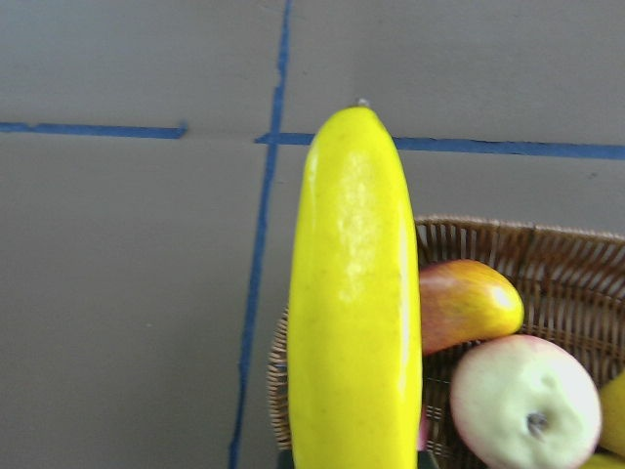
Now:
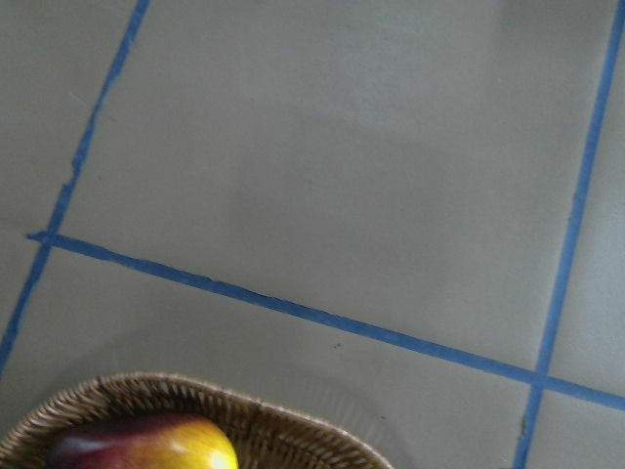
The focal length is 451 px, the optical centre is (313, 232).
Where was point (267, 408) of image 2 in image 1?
[542, 231]
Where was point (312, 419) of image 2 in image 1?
[597, 234]
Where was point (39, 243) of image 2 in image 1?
[266, 145]
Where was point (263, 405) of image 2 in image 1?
[537, 227]
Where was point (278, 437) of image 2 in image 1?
[553, 275]
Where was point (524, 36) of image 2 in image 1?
out of view
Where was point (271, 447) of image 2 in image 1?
[546, 292]
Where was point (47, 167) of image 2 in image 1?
[257, 77]
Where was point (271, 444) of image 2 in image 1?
[545, 287]
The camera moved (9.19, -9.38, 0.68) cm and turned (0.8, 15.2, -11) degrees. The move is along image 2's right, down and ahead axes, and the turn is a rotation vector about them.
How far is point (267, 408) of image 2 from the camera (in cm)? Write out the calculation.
Match in image 1: (542, 231)
Lens distortion: small
Corrected for the turn = (542, 231) rotated by (-0.8, -15.2, 11) degrees = (403, 266)
Parallax in y = 266 - 408 = -142 px
Pixels from centre = 266 - 232 = 34 px
Depth = (focal length * move down - pixels from centre * move ahead) / parallax = (451 * (-9.38) - 34 * 0.68) / (-142) = (-4230.38 - 23.12) / (-142) = -4253.5 / (-142) = 30.0 cm
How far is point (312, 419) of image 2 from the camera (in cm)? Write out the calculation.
Match in image 1: (597, 234)
Lens distortion: small
Corrected for the turn = (597, 234) rotated by (-0.8, -15.2, 11) degrees = (446, 277)
Parallax in y = 277 - 419 = -142 px
Pixels from centre = 277 - 232 = 45 px
Depth = (focal length * move down - pixels from centre * move ahead) / parallax = (451 * (-9.38) - 45 * 0.68) / (-142) = (-4230.38 - 30.6) / (-142) = -4260.98 / (-142) = 30.0 cm
